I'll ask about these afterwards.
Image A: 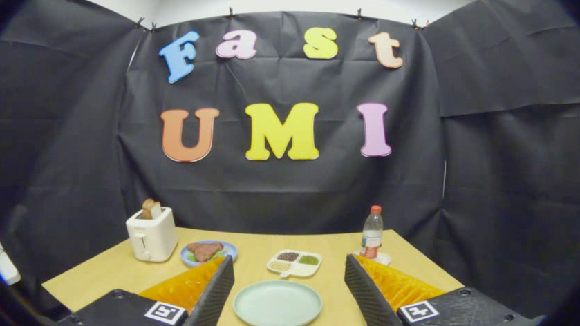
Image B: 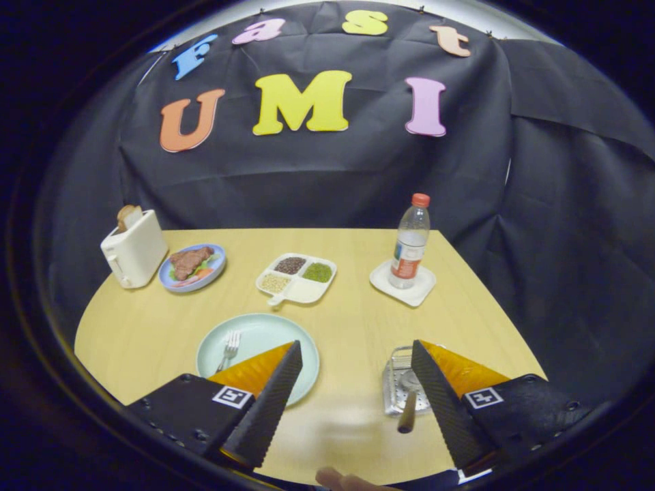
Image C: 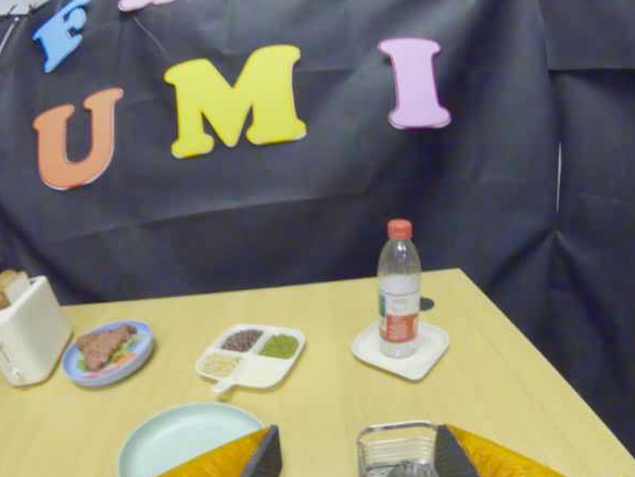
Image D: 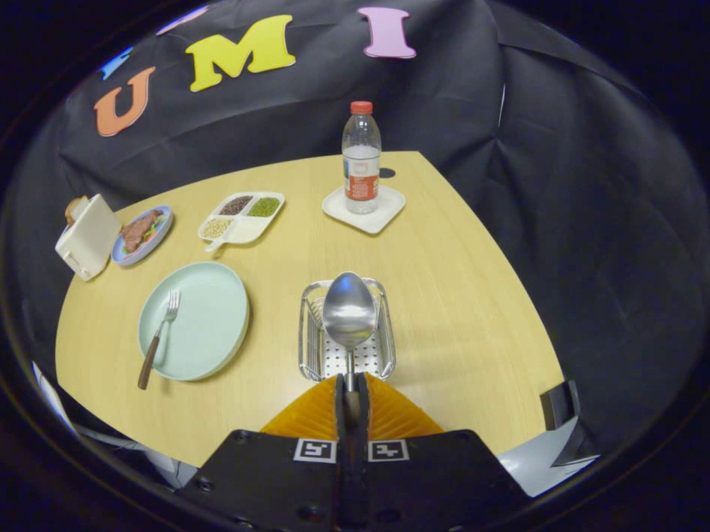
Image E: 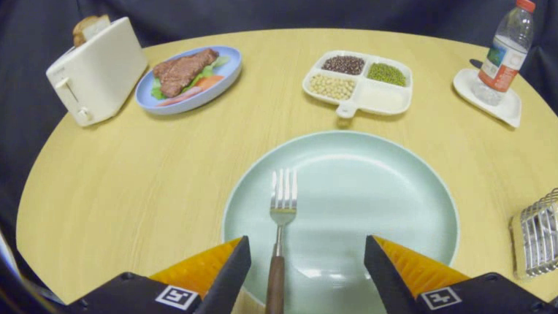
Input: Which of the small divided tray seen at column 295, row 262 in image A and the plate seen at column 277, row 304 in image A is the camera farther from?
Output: the small divided tray
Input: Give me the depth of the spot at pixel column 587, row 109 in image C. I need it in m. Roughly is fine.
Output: 0.68 m
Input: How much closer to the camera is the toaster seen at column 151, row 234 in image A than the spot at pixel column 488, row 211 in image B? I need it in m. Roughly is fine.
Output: 0.23 m
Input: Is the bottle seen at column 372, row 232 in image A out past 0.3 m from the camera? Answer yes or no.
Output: yes
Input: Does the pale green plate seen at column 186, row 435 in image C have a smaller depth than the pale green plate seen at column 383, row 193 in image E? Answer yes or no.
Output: no
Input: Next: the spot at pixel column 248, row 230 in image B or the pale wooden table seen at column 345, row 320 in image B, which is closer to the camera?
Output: the pale wooden table seen at column 345, row 320 in image B
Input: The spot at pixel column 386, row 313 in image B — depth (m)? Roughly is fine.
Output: 0.40 m
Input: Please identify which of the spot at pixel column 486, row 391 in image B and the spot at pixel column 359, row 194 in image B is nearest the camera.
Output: the spot at pixel column 486, row 391 in image B
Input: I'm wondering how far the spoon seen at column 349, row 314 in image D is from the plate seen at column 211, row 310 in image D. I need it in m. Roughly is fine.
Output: 0.25 m
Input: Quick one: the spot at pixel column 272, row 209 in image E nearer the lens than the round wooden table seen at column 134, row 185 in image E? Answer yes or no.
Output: yes
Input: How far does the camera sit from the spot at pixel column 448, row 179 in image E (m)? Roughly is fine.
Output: 0.21 m
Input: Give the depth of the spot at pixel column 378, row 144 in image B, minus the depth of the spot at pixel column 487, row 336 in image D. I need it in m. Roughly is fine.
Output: 0.47 m
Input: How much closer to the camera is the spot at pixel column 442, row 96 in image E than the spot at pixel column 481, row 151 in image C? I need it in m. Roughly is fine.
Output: 0.58 m
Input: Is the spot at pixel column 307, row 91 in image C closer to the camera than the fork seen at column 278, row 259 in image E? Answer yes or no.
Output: no
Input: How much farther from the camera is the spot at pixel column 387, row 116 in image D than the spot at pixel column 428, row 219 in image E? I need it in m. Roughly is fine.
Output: 0.49 m
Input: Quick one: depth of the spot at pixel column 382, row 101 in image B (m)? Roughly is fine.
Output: 0.64 m
